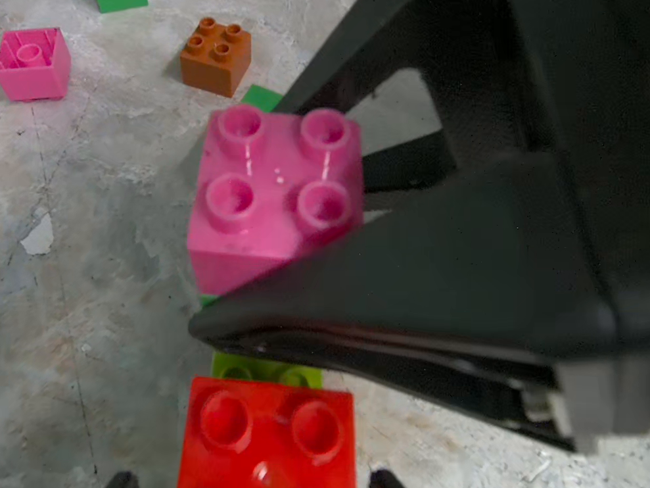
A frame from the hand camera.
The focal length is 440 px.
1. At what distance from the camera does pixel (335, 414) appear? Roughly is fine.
Around 82 millimeters.
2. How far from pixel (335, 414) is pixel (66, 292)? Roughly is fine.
About 155 millimeters, straight-line.
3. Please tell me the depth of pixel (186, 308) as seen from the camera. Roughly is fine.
About 189 millimeters.
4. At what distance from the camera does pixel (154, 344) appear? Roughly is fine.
Its depth is about 179 millimeters.
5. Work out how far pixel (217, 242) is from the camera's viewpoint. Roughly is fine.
Estimated at 75 millimeters.
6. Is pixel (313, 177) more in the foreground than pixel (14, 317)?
yes
